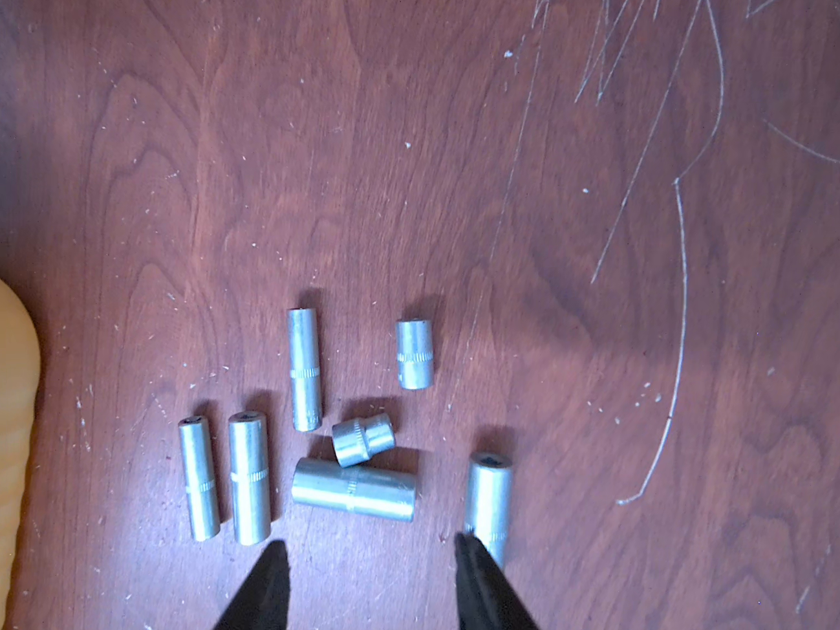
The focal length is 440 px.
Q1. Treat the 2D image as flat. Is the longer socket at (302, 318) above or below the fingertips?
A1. In the 2D image, the longer socket at (302, 318) is above the fingertips.

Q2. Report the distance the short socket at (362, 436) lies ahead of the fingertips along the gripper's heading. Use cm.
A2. Estimated 6.5 cm.

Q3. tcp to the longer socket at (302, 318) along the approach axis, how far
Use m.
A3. 0.087 m more.

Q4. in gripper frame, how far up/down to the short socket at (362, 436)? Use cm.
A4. Go 2.1 cm down.

